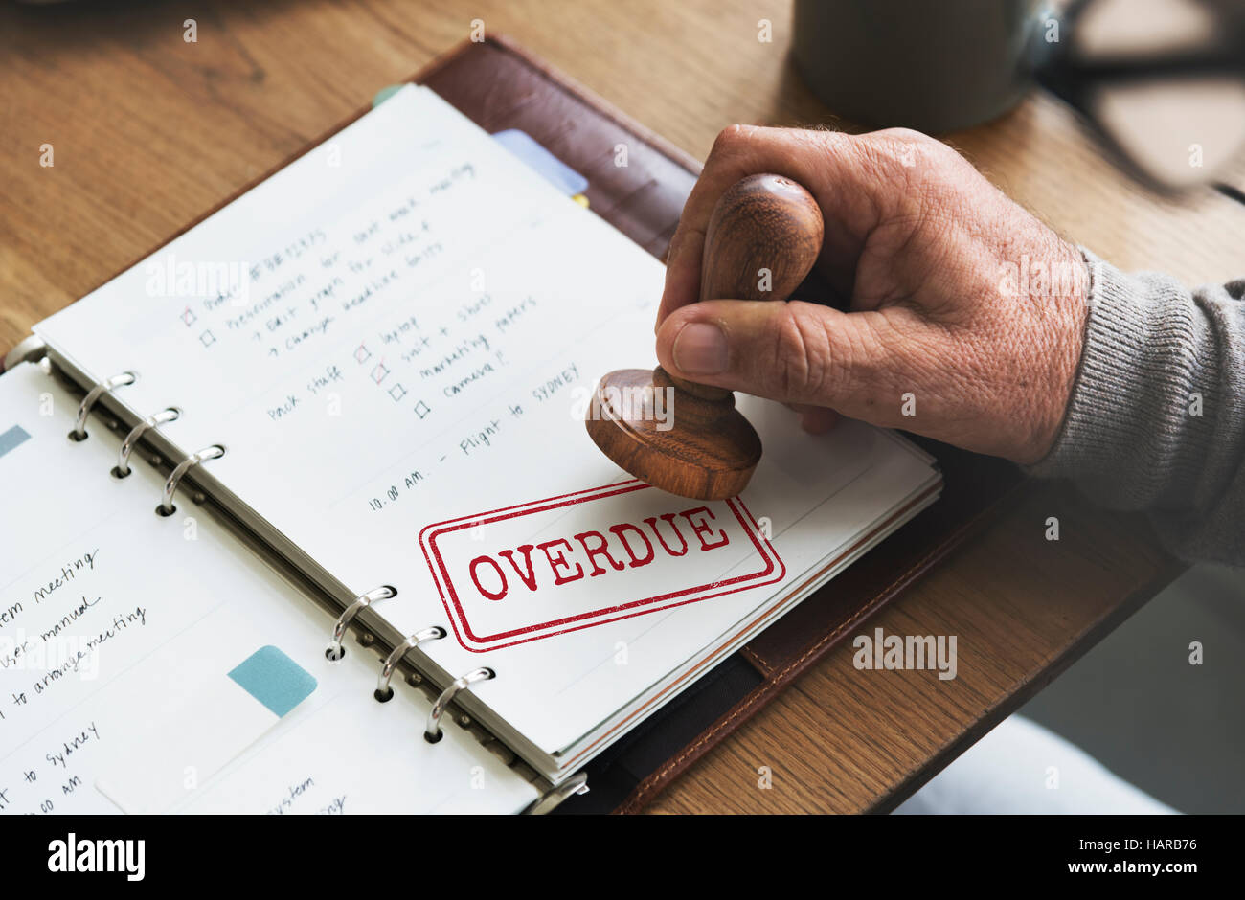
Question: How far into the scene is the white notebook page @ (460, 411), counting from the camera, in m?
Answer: It's about 0.510 meters away.

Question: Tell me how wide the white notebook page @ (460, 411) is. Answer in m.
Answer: Probably around 0.141 meters.

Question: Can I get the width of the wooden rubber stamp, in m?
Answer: The wooden rubber stamp: about 0.040 meters.

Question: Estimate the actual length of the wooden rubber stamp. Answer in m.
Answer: Looks like 0.088 meters.

